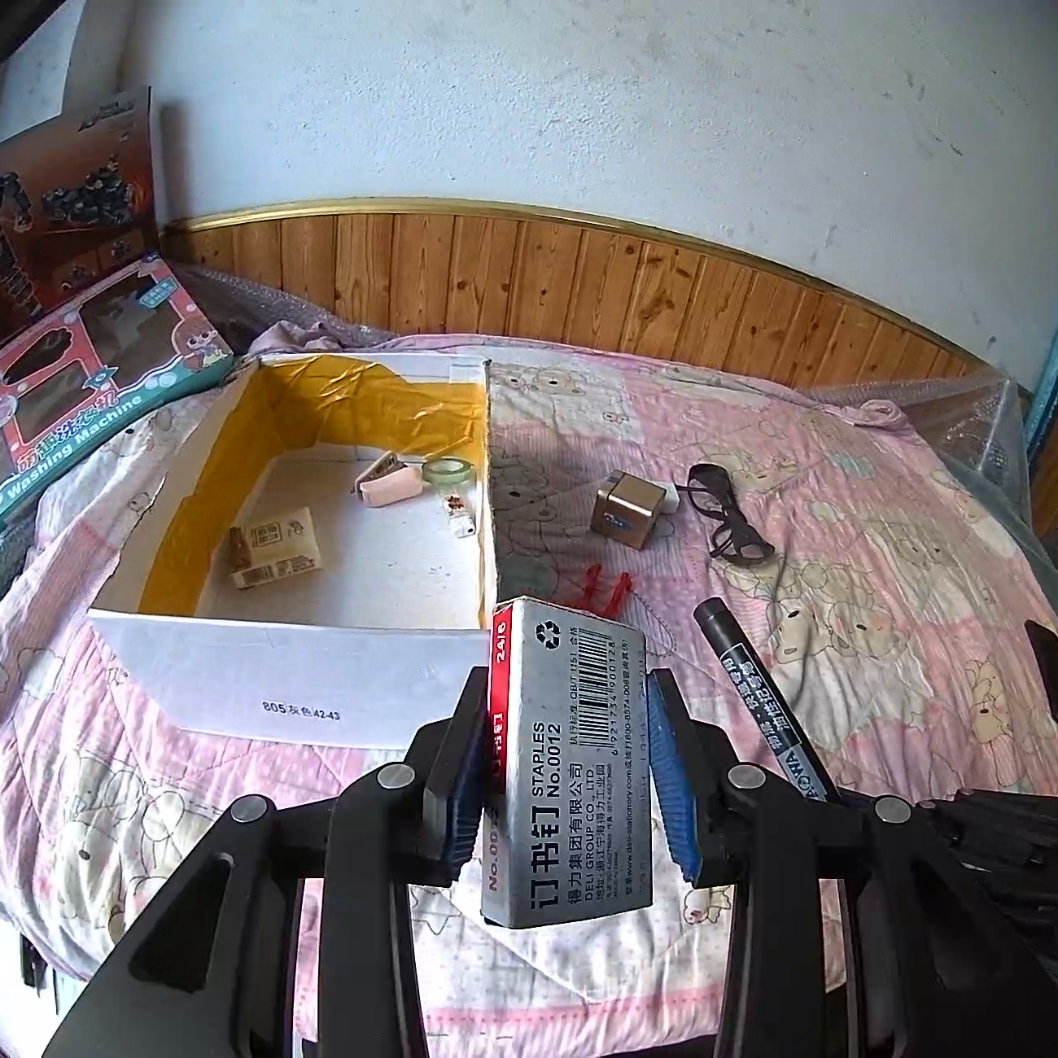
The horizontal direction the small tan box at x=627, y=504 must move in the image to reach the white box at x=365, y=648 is left.
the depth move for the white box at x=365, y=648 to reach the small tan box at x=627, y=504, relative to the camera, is farther
